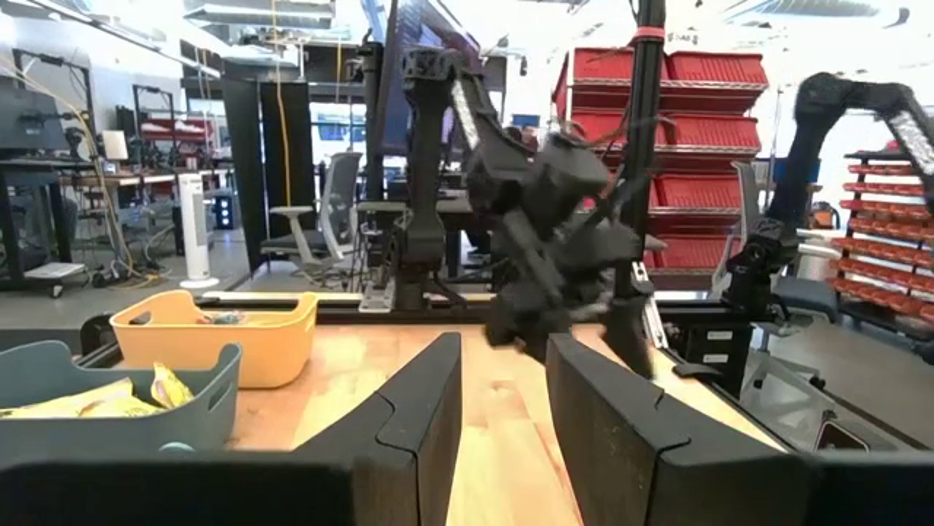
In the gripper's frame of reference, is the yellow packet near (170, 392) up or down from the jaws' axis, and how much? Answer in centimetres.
down 18.6
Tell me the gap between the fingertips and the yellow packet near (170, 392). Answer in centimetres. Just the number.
41.6
